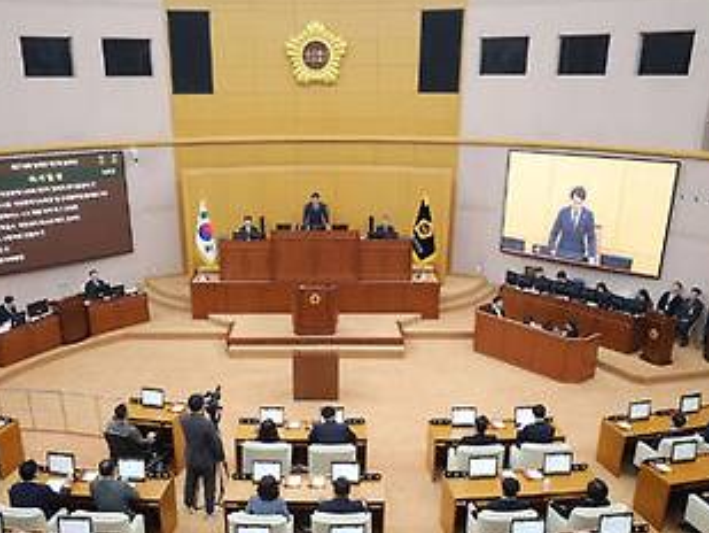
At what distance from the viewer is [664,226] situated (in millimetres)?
15442

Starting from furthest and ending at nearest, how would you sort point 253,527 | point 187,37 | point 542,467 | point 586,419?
point 187,37, point 586,419, point 542,467, point 253,527

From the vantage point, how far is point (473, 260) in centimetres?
1874

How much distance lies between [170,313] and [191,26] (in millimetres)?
7250

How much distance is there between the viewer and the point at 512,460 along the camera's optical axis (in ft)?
30.1

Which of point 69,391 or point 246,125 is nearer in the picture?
point 69,391

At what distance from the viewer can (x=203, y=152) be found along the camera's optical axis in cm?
1837

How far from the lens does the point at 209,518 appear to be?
898cm

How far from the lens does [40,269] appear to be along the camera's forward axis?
16.0m

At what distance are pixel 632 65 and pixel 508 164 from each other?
3.49m

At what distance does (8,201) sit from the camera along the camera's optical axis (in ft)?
50.2

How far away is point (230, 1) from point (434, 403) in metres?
11.4

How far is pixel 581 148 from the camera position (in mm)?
16457

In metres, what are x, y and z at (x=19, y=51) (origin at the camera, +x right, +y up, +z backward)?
(-7.53, 4.81, -15.43)

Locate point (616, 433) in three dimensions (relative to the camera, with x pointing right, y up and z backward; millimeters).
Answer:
(3787, -2427, -10233)

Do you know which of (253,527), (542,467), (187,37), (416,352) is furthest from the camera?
(187,37)

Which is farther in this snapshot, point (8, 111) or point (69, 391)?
point (8, 111)

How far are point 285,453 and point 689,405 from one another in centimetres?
620

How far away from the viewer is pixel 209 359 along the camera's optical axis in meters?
14.4

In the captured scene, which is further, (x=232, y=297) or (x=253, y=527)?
(x=232, y=297)

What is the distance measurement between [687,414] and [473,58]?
34.5ft

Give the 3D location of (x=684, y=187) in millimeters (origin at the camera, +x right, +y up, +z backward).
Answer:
(6979, 1664, -15152)

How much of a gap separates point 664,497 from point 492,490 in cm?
225
